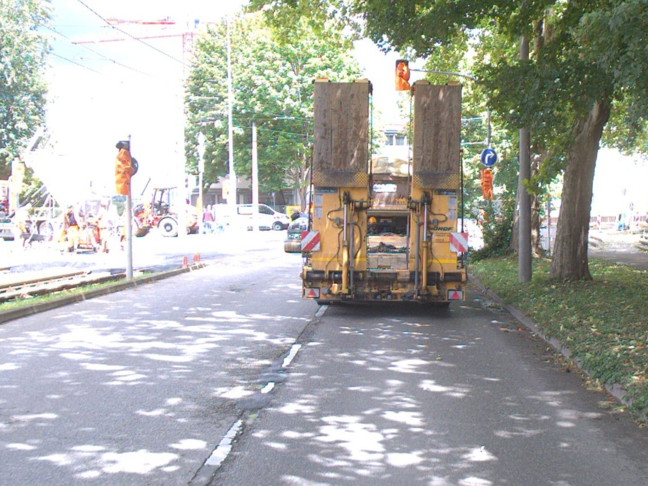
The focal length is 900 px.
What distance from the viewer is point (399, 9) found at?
1290cm

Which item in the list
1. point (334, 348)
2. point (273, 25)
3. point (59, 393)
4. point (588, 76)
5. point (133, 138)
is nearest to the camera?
point (59, 393)

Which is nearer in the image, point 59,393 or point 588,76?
point 59,393

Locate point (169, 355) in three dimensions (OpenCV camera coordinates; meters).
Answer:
(-1.68, 1.18, 10.10)

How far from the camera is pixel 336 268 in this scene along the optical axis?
1346 centimetres

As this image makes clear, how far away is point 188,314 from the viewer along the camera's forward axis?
46.7 ft

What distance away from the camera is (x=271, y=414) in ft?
23.2

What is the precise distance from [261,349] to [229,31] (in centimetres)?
6052

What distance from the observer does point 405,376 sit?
875 cm

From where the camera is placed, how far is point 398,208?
2444cm

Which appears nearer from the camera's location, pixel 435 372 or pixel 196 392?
pixel 196 392

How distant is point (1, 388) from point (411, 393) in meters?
3.60

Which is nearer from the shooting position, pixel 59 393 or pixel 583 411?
pixel 583 411

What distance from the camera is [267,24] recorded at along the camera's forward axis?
26903mm

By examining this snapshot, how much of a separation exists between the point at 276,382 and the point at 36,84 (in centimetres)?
6430

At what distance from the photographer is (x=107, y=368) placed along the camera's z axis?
9.15 metres

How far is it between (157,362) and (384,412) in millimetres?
3199

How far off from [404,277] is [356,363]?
13.7 feet

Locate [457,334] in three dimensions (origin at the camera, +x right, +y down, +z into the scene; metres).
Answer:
(1.79, 1.17, 11.96)

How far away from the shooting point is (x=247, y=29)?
67.4 meters

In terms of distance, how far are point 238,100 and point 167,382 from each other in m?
52.9

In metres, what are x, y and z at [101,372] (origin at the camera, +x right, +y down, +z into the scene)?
(-2.13, 1.19, 8.91)

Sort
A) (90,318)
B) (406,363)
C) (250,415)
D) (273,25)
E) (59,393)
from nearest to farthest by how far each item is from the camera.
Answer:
(250,415) → (59,393) → (406,363) → (90,318) → (273,25)
